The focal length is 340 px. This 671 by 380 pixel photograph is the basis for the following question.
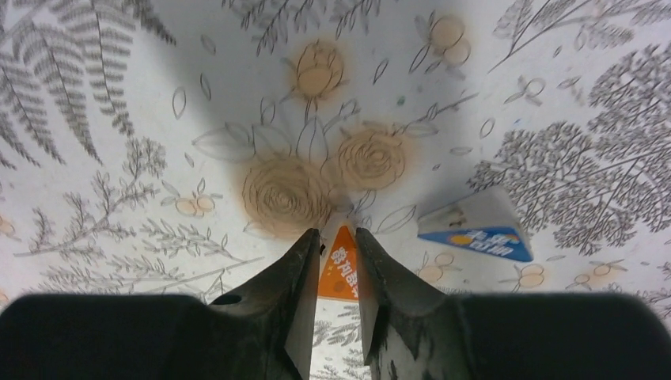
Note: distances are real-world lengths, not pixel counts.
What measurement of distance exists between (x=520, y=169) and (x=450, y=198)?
0.029 metres

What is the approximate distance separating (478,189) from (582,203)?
0.044 meters

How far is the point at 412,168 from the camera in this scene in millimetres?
137

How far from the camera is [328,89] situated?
12.4cm

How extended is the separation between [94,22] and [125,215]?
0.085 meters

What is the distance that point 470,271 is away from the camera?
0.536 feet

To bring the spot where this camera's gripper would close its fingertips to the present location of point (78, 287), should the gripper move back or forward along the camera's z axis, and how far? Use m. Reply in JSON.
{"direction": "forward", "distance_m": 0.044}

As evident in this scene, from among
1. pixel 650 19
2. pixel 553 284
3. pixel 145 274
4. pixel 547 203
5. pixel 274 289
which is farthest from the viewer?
pixel 145 274

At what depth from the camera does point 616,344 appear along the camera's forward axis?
31 mm

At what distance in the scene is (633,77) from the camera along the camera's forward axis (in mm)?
113

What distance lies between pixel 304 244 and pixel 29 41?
12.5 centimetres

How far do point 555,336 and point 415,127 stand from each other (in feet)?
0.344

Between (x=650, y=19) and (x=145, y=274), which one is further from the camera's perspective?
(x=145, y=274)

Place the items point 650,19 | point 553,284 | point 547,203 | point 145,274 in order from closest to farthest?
point 650,19
point 547,203
point 553,284
point 145,274

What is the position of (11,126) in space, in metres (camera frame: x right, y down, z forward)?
(-0.138, -0.029, 0.143)

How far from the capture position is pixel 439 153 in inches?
5.25

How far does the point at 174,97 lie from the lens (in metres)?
0.130

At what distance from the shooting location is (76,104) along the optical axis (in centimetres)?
13.5

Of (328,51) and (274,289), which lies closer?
(274,289)

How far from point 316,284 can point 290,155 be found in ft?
0.199

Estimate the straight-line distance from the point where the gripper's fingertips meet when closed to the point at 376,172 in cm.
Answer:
3.3

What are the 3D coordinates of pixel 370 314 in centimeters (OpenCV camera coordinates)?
(1.0, 3.7, 10.4)

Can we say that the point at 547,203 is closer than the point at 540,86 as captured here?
No

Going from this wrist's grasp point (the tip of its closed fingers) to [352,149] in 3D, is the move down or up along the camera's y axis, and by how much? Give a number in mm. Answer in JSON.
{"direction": "up", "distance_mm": 36}

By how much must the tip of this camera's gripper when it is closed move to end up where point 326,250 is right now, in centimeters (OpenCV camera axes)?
(-0.5, 0.9, 1.3)

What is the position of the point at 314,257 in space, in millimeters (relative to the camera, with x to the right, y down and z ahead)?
(-10, 26, 140)

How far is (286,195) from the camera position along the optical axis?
149 millimetres
